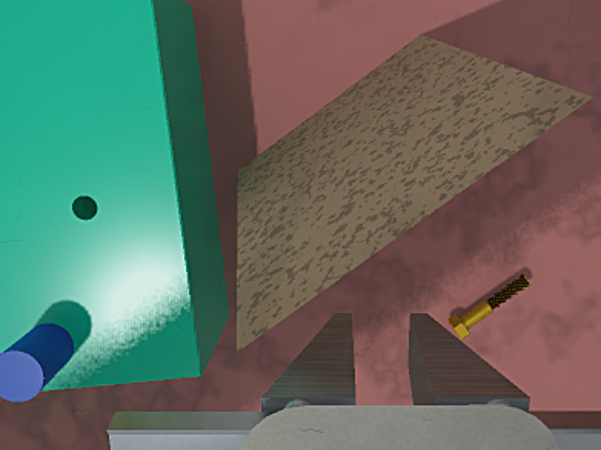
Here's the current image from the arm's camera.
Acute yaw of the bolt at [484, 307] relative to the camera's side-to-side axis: 37°
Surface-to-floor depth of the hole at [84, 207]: 9 mm
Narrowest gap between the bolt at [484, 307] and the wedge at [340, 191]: 70 mm
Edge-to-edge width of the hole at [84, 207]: 8 mm
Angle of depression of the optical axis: 78°
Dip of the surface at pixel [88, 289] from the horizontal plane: 0°
